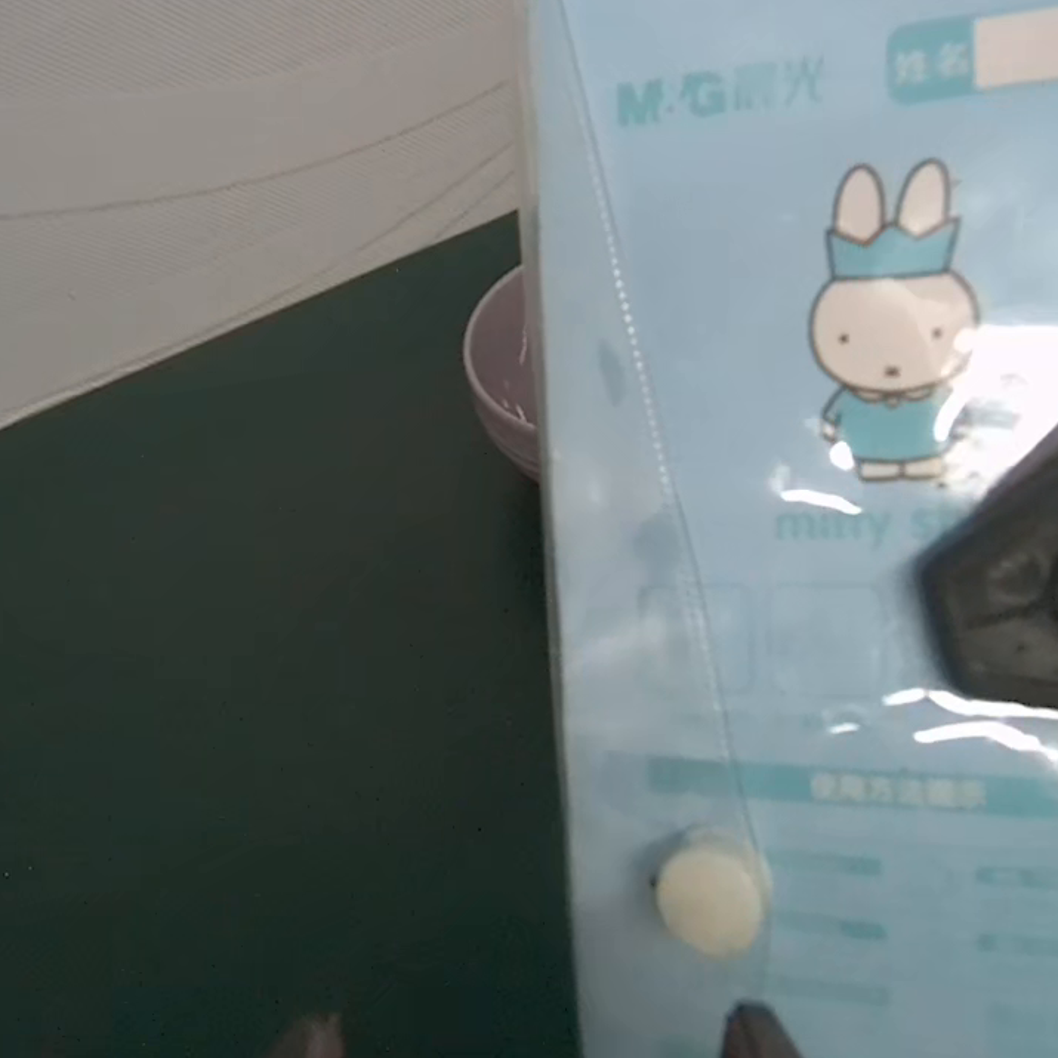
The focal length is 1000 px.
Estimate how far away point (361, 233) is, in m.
0.54
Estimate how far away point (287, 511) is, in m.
0.43
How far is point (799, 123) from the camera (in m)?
0.12
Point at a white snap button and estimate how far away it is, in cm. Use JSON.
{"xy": [711, 891], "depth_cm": 12.0}
